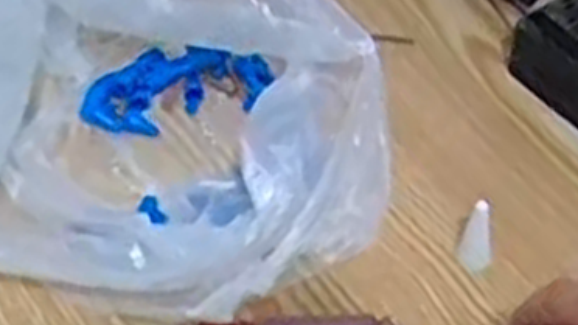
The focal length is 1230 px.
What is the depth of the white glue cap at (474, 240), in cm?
50.7
